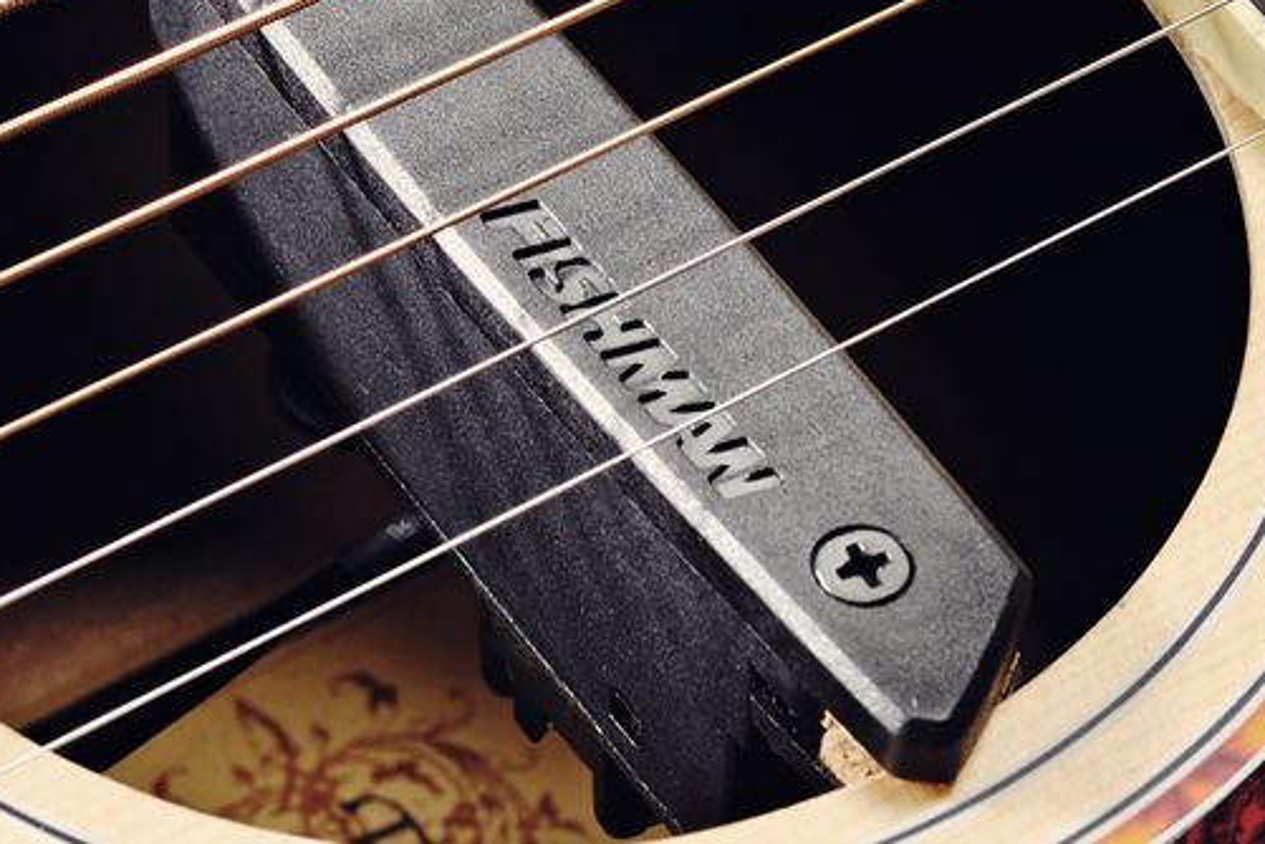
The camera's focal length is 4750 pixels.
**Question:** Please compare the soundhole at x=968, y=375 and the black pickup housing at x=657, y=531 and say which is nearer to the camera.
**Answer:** The black pickup housing.

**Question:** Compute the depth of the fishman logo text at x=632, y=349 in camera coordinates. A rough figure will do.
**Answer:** The depth is 29 centimetres.

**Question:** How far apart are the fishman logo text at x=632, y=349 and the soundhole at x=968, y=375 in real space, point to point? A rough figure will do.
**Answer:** Straight line: 8 centimetres.

